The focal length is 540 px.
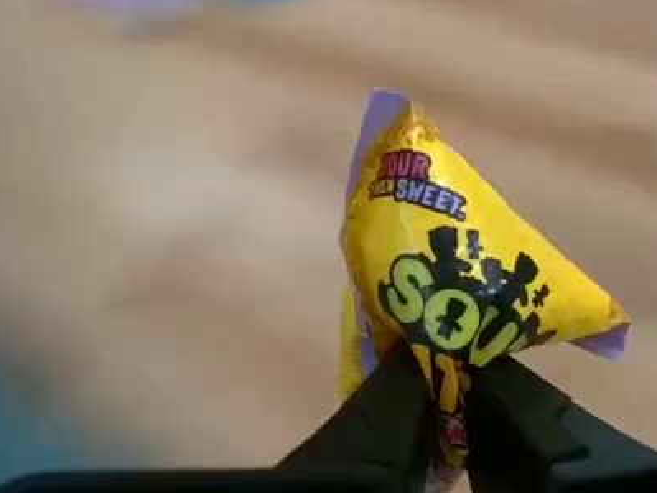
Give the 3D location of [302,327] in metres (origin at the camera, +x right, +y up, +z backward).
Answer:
(-0.011, -0.038, -0.254)

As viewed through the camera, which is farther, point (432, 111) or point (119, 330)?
point (119, 330)

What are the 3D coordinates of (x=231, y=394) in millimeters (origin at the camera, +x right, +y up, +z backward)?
(-47, -74, -271)

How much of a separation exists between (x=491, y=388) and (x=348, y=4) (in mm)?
220

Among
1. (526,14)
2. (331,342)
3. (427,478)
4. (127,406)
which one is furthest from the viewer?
(127,406)

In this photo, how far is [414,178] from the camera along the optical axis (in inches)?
3.54

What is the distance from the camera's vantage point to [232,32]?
28.4cm

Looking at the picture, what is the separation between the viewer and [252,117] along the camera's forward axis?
27.5cm

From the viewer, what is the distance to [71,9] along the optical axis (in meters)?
0.346

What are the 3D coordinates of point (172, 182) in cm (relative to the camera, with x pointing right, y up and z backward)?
(-8.2, 3.4, -29.8)

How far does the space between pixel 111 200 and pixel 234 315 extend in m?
0.107

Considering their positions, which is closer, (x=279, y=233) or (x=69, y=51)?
(x=279, y=233)

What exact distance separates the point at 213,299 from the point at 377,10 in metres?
0.160

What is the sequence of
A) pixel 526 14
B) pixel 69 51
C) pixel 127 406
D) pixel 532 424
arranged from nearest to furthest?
pixel 532 424, pixel 526 14, pixel 127 406, pixel 69 51

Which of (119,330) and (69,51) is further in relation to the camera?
(69,51)

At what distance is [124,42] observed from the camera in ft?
1.056

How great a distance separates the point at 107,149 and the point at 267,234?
12.2cm

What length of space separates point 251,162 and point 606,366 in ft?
0.613

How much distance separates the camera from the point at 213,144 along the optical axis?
0.939 ft

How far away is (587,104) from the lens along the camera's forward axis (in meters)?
0.198

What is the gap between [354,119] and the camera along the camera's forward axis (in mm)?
246

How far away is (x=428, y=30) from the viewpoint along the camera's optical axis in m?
0.231

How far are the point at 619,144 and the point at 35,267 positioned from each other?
331 millimetres
